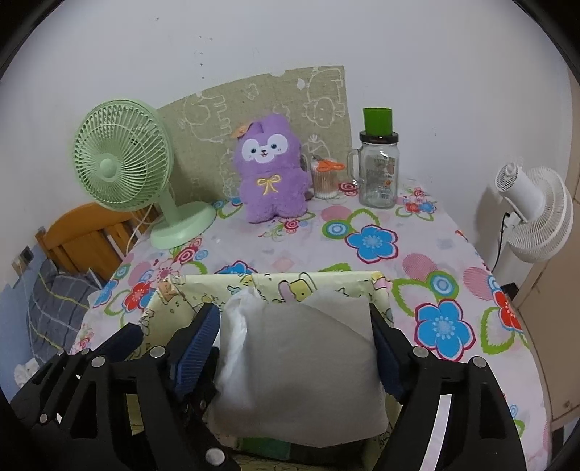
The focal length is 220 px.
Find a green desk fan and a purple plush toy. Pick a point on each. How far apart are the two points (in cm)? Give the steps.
Green desk fan: pixel (123, 153), depth: about 25.5 cm
Purple plush toy: pixel (274, 183), depth: about 38.6 cm
Gap in the image plane: about 23.6 cm
Depth gap = 38.6 - 25.5 = 13.1 cm
Straight-line distance = sqrt(gap in the image plane^2 + depth gap^2) = sqrt(23.6^2 + 13.1^2) = 27.0 cm
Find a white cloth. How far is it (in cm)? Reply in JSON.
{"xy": [297, 376], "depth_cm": 8.5}
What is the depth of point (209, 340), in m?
0.095
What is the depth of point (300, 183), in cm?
40.0
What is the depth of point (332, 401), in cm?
7.5
